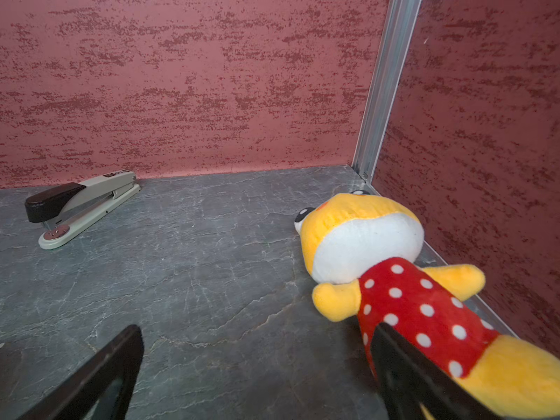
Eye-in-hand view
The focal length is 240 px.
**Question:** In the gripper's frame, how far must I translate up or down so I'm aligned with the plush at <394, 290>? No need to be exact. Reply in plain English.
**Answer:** Shift 0.04 m down.

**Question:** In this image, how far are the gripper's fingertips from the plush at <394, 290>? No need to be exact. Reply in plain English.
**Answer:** approx 0.13 m

